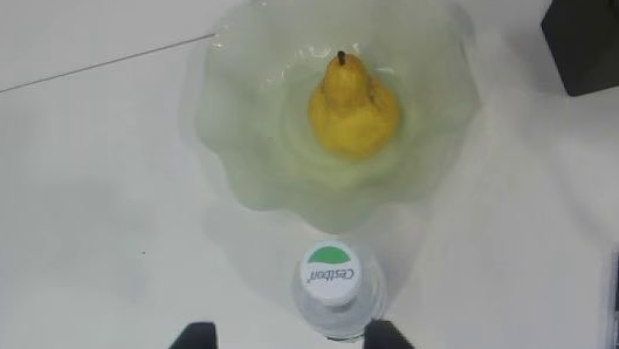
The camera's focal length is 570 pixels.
Would the yellow pear have a bigger row number than the bottle located at [339, 282] in an image array where row 0 is the top?
no

Pulled directly away from the camera, would the yellow pear lead the way ahead of the bottle located at [339, 282]?
yes

To group a napkin with the black pen holder located at [599, 54], which side of the photo, left or right, should it be placed on?
right

